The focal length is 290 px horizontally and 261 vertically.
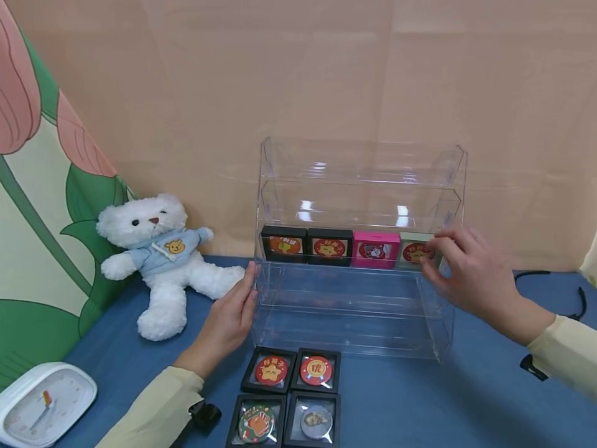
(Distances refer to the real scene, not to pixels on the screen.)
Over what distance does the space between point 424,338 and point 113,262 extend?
570 mm

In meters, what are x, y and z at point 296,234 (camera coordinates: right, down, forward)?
(-0.001, 0.018, 0.464)

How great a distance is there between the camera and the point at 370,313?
563 mm

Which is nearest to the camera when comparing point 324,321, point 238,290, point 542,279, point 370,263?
point 238,290

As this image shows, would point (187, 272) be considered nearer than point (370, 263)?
No

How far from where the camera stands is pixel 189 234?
0.65 m

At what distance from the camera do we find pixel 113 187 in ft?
2.07

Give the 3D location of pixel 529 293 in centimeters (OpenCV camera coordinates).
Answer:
(47.8, 16.1, 56.6)

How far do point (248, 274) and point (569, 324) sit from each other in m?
0.39

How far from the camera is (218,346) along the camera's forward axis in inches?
16.07

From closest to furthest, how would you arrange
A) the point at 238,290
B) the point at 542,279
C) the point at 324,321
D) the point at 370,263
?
the point at 238,290
the point at 370,263
the point at 324,321
the point at 542,279

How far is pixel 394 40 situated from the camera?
39.2 cm

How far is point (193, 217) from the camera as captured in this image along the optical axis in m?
0.71

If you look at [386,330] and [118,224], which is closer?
[386,330]

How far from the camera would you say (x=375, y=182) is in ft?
1.77

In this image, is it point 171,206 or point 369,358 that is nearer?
point 369,358

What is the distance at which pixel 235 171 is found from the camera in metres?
0.59

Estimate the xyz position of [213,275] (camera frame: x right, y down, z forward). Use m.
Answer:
(-0.168, 0.113, 0.609)

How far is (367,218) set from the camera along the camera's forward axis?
1.938 feet

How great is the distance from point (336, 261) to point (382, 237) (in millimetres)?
95

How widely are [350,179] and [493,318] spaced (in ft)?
1.11

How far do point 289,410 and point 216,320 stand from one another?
6.84 inches

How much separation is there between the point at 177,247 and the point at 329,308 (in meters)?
0.33
